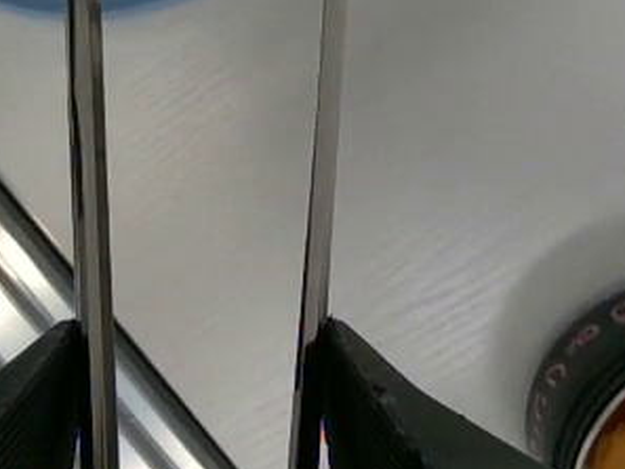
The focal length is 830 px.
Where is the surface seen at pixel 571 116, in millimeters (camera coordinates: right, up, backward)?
(97, 45, -322)

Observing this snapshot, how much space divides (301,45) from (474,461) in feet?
0.81

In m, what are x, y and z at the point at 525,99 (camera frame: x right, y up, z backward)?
(0.079, 0.051, -0.321)

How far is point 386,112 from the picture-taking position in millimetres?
321

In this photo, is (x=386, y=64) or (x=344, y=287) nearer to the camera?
(x=386, y=64)

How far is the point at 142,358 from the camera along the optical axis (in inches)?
13.74

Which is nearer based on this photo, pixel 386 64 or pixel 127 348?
pixel 386 64

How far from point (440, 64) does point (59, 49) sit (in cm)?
14.7

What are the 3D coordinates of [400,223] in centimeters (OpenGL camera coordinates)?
(3.4, 0.4, -33.1)

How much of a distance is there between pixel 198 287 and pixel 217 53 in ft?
0.31

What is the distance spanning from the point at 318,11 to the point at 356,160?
2.32 inches

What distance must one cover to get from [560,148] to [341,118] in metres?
0.08

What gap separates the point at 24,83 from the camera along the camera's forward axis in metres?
0.32

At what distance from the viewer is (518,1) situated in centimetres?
31.2

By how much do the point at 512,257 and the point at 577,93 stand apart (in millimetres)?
67

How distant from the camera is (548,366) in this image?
32.6 cm

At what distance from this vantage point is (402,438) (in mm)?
93

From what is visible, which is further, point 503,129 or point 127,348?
point 127,348

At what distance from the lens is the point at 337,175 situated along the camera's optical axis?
32.6 cm

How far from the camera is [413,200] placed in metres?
0.33

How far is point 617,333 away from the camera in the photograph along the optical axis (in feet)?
0.99
